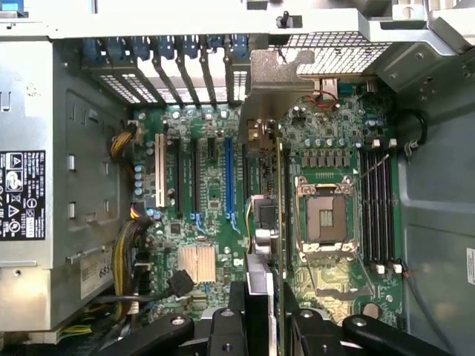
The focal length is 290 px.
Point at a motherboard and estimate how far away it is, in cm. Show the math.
Position in the image: (198, 178)
Opposite edges: (144, 212), (399, 204)
Apparent span = √((399 − 144)² + (212 − 204)²) = 255 px
Physical span ≈ 30.8 cm
Distance from the camera = focal length × physical span ÷ apparent span = 290 × 30.8 ÷ 255 = 35.0 cm
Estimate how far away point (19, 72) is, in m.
0.210
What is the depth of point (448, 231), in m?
0.274
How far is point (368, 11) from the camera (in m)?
0.363
